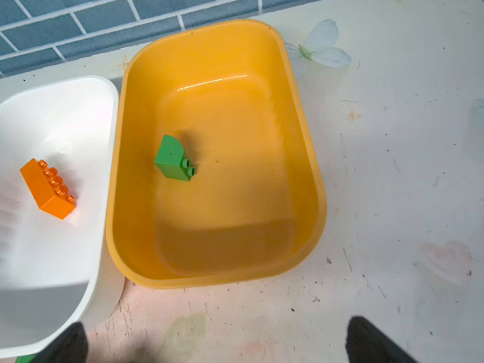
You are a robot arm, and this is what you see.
Going by the image alone, is the white tub @ (x=19, y=271) on the right or the left of the yellow tub @ (x=232, y=225)?
a: left
b: right
Answer:
a
Keeping the orange lego @ (x=48, y=188) where it is, which way must the green cube @ (x=172, y=162) be moved to reach it, right or left?
a: right
b: left
Answer:
b
Would going 20 cm forward take the gripper's fingertips beyond the green cube @ (x=172, y=162)?
a: No
b: Yes
Answer:
b
